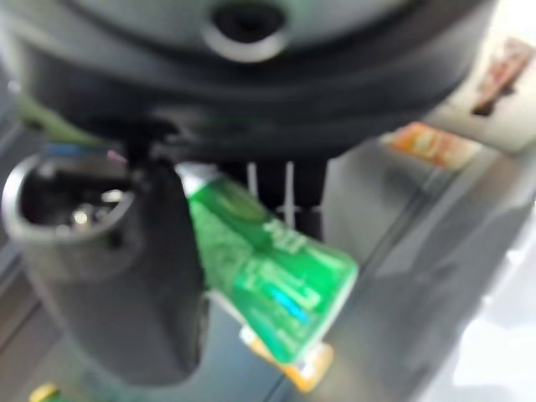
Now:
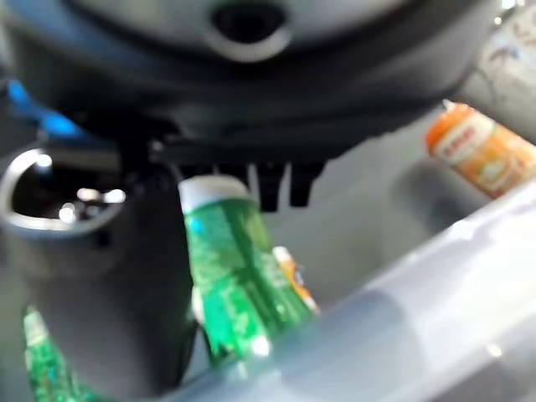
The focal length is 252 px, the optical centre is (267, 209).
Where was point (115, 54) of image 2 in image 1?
on the gripper
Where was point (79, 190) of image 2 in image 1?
moved
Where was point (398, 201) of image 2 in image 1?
[362, 200]
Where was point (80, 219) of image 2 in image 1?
on the gripper
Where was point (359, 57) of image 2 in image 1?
on the gripper
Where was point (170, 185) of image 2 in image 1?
on the gripper
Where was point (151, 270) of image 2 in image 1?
on the gripper
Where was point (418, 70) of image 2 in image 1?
on the gripper
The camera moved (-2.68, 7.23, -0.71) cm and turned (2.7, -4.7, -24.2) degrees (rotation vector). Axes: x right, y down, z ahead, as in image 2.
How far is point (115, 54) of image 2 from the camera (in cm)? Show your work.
In image 1: it moves with the camera, so can't triangulate
Depth ≈ 4.1 cm
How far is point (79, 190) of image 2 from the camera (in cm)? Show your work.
In image 1: it moved, so can't triangulate
Depth ≈ 5.2 cm
